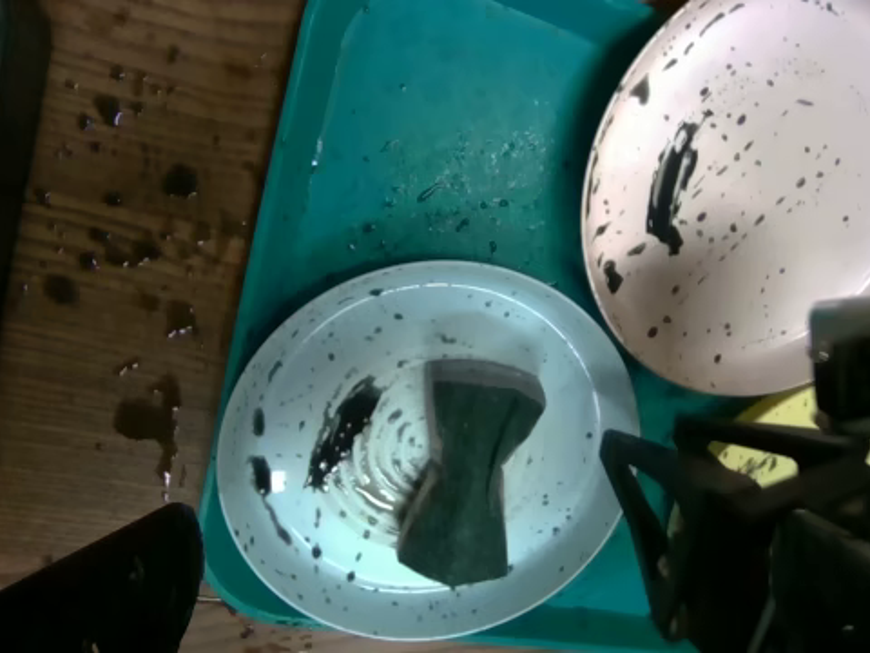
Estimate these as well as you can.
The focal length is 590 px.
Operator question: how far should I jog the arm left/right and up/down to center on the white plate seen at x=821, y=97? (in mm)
144 mm to the right; 51 mm up
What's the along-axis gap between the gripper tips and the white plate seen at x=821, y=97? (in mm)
198 mm
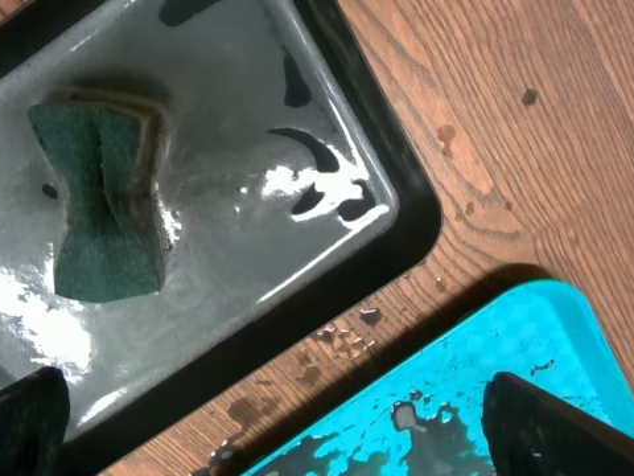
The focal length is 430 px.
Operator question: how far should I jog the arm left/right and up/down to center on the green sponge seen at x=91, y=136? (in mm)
76 mm to the left; 32 mm up
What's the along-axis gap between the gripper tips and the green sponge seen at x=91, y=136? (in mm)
108 mm
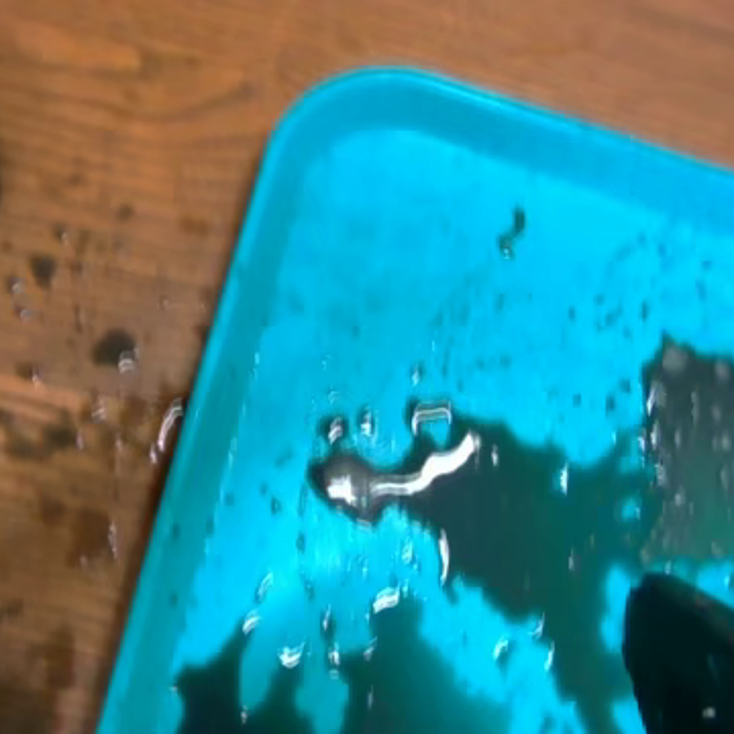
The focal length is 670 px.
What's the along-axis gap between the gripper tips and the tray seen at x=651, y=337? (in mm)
139 mm
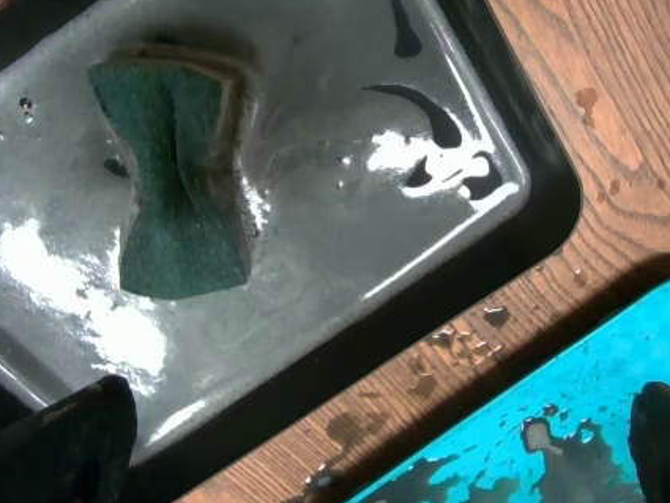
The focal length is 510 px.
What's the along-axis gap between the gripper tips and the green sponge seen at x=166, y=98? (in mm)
108 mm
